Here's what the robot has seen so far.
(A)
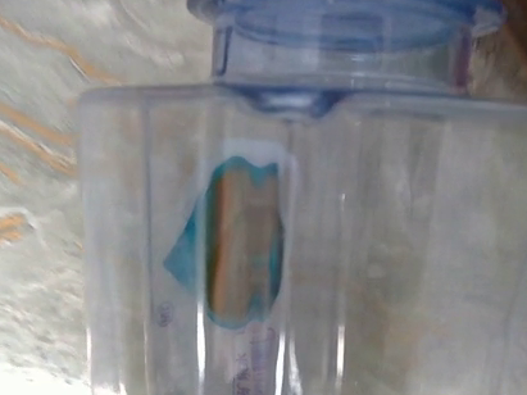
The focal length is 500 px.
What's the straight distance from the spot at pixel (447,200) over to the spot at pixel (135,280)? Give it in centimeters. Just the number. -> 7
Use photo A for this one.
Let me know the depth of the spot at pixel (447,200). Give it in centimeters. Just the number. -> 11
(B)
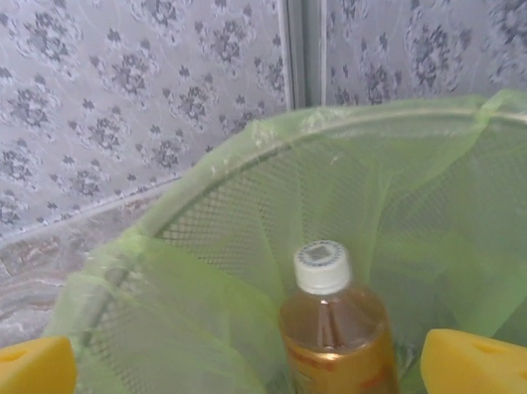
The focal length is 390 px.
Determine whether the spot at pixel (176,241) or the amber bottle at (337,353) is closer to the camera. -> spot at pixel (176,241)
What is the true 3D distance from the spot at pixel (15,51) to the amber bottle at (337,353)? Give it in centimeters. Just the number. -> 39
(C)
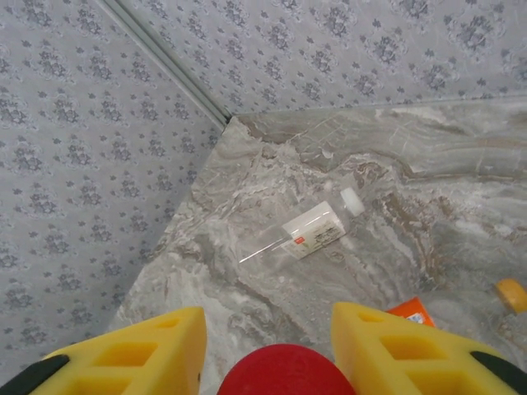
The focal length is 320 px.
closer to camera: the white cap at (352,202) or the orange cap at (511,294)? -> orange cap
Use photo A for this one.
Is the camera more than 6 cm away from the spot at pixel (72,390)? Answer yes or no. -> yes
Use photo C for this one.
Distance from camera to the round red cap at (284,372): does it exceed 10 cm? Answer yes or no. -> no
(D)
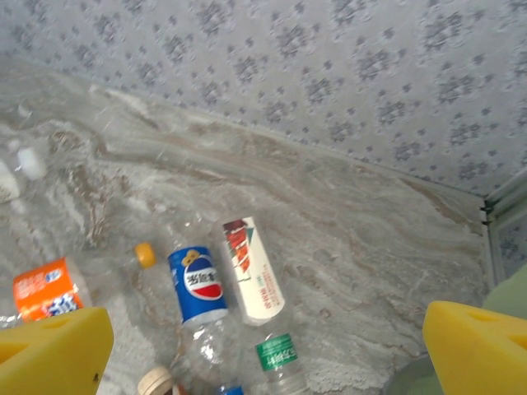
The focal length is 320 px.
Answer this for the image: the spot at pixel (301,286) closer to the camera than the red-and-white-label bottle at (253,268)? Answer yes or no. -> no
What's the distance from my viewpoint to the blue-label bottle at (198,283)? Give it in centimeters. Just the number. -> 35
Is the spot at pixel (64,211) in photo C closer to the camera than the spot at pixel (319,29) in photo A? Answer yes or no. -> no
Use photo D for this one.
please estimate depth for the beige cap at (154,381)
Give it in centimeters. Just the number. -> 32
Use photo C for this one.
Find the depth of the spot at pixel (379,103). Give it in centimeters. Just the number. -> 59
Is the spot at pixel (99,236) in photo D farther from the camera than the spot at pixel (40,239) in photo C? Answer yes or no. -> no
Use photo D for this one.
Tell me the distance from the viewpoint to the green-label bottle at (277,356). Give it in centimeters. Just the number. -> 33
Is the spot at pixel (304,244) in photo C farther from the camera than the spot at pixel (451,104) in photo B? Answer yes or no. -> yes
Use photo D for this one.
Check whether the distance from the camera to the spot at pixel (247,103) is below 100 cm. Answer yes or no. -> yes
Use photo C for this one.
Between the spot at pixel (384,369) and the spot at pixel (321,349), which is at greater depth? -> spot at pixel (321,349)
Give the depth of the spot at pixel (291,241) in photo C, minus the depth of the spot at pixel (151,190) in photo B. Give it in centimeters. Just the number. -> -7
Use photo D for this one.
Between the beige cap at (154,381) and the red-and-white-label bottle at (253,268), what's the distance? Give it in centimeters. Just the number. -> 15
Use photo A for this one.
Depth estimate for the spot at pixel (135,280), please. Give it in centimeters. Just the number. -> 11
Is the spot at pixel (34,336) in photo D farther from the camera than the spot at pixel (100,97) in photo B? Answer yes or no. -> no
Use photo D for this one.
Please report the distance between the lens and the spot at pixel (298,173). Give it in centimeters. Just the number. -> 53
